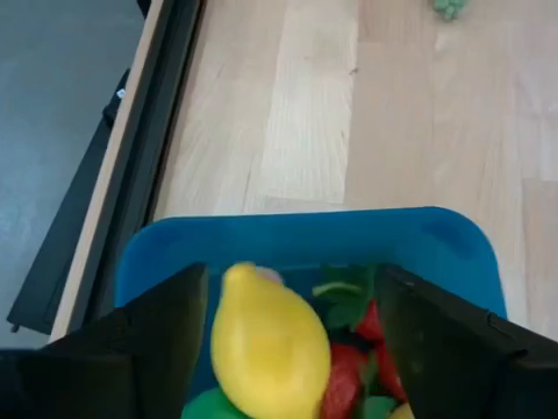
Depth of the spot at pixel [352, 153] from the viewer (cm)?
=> 21.3 cm.
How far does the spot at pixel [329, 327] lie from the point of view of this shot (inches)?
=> 6.3 in.
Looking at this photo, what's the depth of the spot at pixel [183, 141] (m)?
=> 0.214 m.
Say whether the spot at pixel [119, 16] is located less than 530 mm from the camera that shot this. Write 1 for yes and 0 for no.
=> 0
